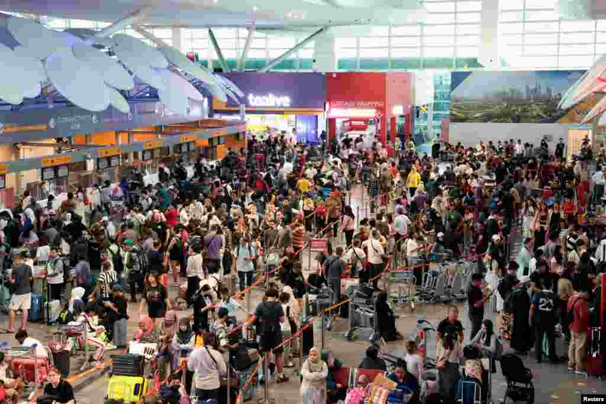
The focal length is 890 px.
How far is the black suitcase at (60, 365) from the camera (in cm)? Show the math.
Endpoints: (62, 349), (64, 377)
Physical span ≈ 38.9 cm
Span in pixels = sqrt((64 - 62)^2 + (377 - 349)^2) = 28 px
Distance from the camera = focal length * physical span / span in pixels = 890 * 38.9 / 28 = 1236.5 cm
